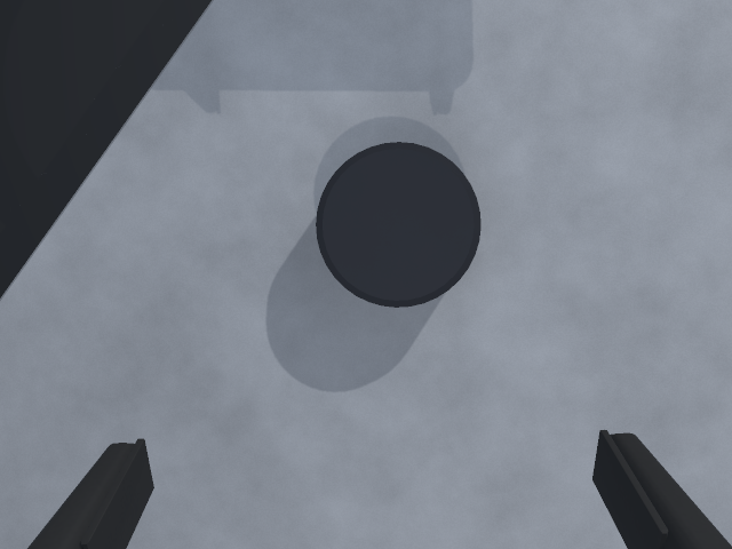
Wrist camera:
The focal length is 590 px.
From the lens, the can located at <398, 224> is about 30 centimetres away.
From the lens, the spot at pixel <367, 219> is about 30 centimetres away.
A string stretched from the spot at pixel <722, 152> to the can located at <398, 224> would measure 18 centimetres.
